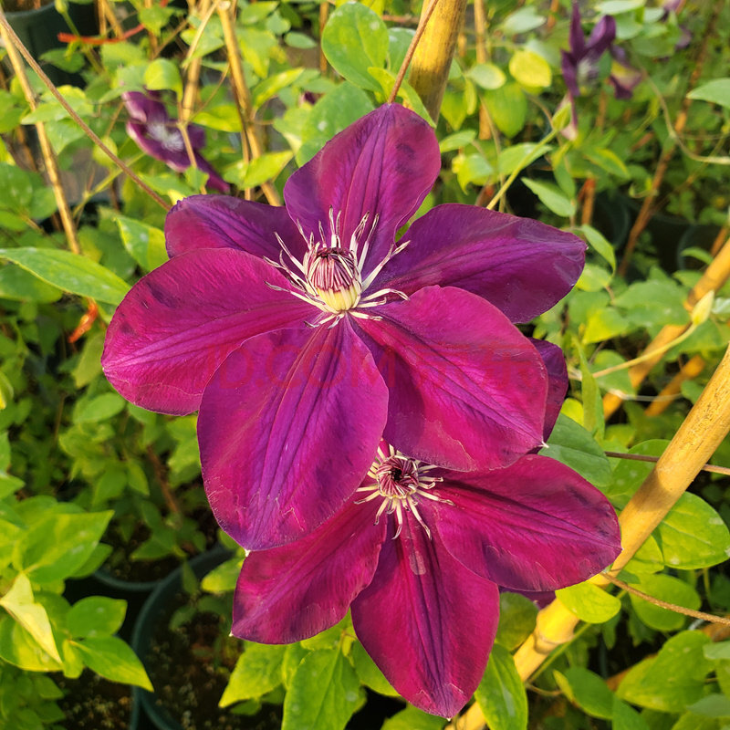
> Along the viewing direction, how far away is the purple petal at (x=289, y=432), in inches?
Approximately 10.2 inches.
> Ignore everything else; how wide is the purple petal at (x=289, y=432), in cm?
Maybe 4.5 centimeters.
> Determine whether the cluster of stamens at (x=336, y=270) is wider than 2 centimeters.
yes
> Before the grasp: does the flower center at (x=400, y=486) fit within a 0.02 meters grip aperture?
no
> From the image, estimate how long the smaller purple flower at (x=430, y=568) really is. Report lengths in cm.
Approximately 11.5 centimeters.
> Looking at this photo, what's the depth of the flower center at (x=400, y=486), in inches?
11.9 inches.
